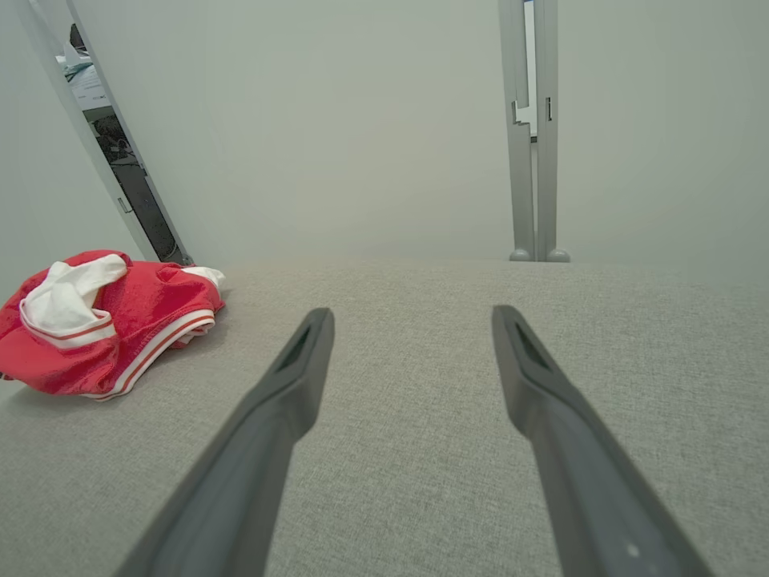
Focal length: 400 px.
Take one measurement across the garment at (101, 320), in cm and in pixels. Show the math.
Real size ≈ 14.4 cm
Endpoints: (88, 397), (114, 251)
Apparent size = √((114 − 88)² + (397 − 251)²) = 148 px
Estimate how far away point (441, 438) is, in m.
0.24
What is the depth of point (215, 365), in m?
0.37
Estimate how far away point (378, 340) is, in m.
0.35
